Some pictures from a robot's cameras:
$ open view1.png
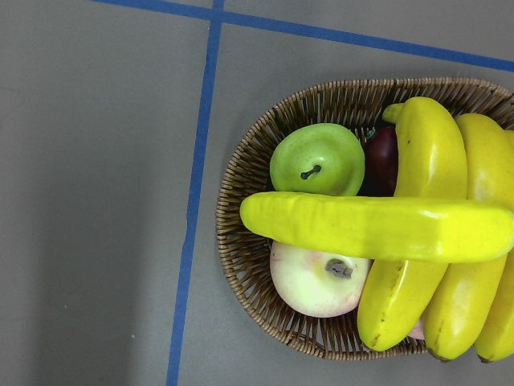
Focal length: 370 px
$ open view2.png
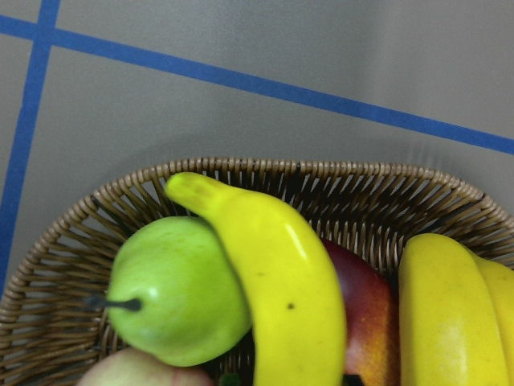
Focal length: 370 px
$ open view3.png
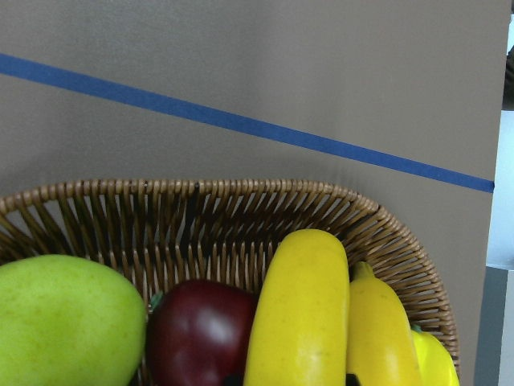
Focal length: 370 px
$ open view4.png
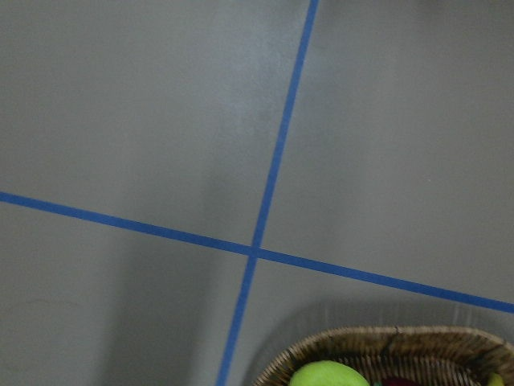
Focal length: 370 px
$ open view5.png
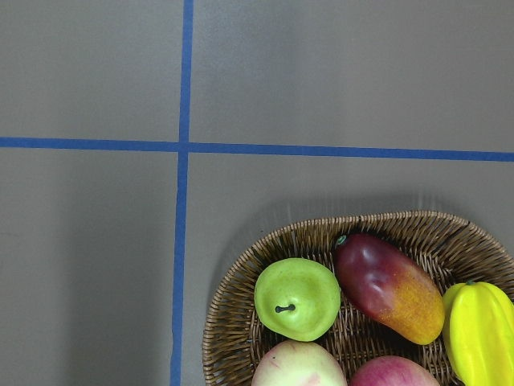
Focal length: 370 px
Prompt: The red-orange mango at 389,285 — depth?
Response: 31.3 cm.

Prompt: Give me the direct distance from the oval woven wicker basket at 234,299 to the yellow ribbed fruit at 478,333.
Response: 21.3 cm.

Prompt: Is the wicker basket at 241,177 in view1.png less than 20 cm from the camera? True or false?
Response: False.

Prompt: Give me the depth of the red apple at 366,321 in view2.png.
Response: 16.4 cm.

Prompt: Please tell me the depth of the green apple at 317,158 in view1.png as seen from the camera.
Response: 27.8 cm.

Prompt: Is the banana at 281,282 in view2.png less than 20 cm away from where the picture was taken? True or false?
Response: True.

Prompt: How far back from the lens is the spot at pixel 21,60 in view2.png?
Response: 20.9 cm.

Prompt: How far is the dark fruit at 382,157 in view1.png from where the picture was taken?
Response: 28.9 cm.

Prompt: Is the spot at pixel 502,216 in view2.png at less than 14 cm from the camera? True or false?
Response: False.

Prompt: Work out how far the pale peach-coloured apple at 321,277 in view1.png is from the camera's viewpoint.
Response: 26.7 cm.

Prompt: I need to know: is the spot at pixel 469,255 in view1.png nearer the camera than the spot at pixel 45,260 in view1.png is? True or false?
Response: True.

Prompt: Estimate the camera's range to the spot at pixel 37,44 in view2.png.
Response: 21.0 cm.

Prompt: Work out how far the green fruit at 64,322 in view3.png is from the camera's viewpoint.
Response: 13.8 cm.

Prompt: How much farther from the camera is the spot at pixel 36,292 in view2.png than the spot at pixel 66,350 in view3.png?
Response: 6.3 cm.

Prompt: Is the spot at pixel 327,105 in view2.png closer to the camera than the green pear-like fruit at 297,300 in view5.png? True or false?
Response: True.

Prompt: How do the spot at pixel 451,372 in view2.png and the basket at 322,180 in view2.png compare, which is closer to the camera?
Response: The spot at pixel 451,372 in view2.png.

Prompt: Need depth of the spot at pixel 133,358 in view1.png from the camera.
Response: 33.3 cm.

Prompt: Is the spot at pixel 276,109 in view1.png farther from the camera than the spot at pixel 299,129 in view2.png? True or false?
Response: True.

